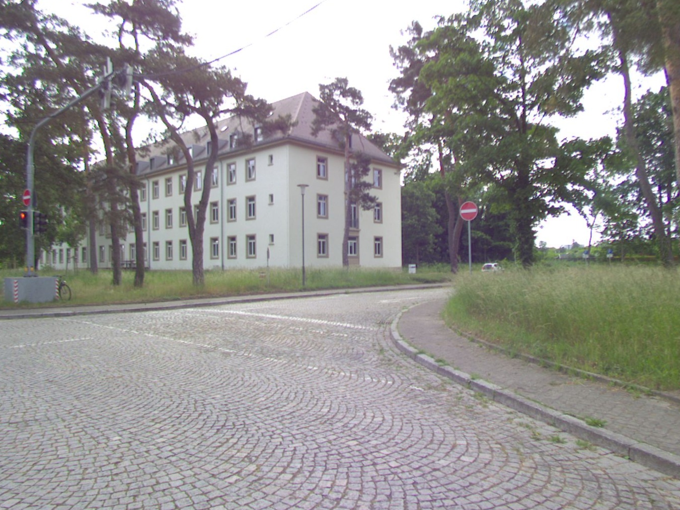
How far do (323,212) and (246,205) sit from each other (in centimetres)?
727

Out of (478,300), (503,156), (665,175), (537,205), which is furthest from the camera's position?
(665,175)

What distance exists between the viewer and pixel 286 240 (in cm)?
4338

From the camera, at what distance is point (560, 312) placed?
25.3 feet

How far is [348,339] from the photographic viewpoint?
10.6 meters

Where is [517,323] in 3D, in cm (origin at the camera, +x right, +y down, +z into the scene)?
(332, 124, 937)

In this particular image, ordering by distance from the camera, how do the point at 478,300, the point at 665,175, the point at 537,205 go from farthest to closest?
the point at 665,175, the point at 537,205, the point at 478,300

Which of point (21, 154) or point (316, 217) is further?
point (316, 217)

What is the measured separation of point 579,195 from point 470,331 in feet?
39.4

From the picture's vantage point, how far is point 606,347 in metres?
6.77

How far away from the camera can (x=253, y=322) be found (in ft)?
43.4

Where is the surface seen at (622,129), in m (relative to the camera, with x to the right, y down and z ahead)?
(4.67, -2.02, 8.26)

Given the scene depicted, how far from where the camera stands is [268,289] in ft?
80.7

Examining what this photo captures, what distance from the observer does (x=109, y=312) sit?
17365 millimetres

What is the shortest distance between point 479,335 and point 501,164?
12.1 meters

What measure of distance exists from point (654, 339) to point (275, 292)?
1942 cm

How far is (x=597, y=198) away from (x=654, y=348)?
52.0 feet

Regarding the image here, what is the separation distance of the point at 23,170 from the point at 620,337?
2455cm

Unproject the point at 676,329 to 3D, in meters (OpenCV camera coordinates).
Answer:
(4.40, 0.94, 6.53)

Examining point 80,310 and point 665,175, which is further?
point 665,175

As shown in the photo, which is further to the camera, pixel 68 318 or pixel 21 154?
pixel 21 154

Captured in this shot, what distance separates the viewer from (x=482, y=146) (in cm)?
1739

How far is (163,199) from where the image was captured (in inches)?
2258
